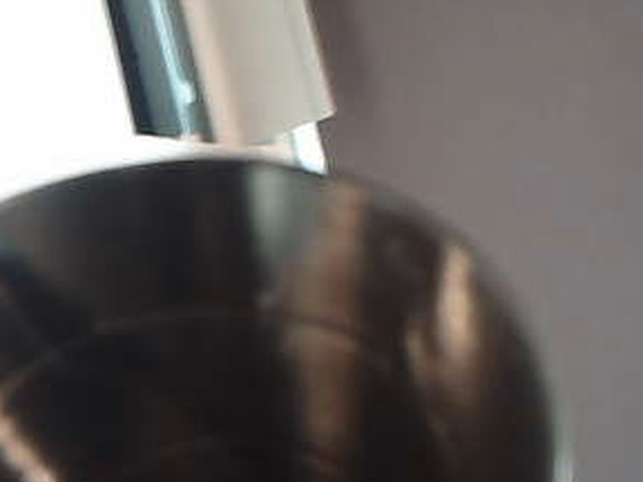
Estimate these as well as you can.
In this image, the depth of the point at (x=123, y=10) is roughly 19.6 in.
The point at (x=248, y=74) lies at roughly 21.7 in from the camera.
The picture puts the point at (x=599, y=68) at a depth of 19.1 in.
The segment joining the point at (x=599, y=68) and the point at (x=574, y=358) has a length of 5.6 in.
Relative to the point at (x=61, y=159), the point at (x=284, y=32) is further back by 4.2 in.
In camera coordinates, the point at (x=519, y=235) has a depth of 20.0 in.
Looking through the camera, the point at (x=574, y=358) is about 19.5 in away.
